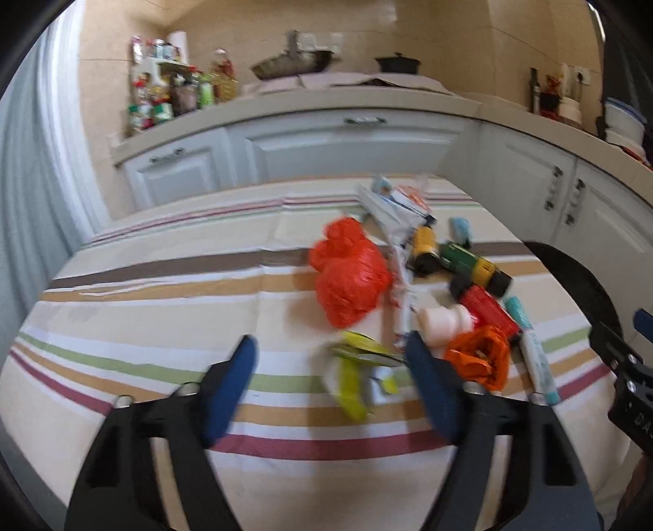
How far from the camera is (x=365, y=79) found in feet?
1.863

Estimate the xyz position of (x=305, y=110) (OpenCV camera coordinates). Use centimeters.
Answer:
(-6.7, -44.7, 57.7)

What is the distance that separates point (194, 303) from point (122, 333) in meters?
0.083

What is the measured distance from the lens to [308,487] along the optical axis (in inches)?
3.52

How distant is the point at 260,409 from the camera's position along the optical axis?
0.409 ft

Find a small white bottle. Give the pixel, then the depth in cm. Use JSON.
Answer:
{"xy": [443, 323], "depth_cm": 13.8}

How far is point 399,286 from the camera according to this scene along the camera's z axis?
180 millimetres

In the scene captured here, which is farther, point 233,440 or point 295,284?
point 295,284

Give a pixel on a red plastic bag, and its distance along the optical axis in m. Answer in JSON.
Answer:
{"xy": [347, 274], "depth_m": 0.154}

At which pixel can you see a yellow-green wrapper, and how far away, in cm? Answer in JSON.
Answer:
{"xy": [359, 376], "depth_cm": 12.1}

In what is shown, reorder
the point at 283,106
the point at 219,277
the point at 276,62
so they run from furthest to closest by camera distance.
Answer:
the point at 276,62 > the point at 283,106 > the point at 219,277

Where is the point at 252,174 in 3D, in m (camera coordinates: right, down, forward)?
(-0.235, -0.301, 0.685)

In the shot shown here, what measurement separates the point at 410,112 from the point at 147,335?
31.10 inches

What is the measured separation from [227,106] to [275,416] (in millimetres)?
714

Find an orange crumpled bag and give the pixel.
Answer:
(482, 360)

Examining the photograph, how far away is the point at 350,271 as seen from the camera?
155 mm

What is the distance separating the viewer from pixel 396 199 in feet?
0.923

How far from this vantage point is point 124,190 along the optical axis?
59.8 cm

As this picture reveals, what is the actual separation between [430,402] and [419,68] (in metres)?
1.436

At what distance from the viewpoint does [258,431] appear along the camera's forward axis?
11.4 centimetres

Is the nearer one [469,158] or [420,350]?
[420,350]
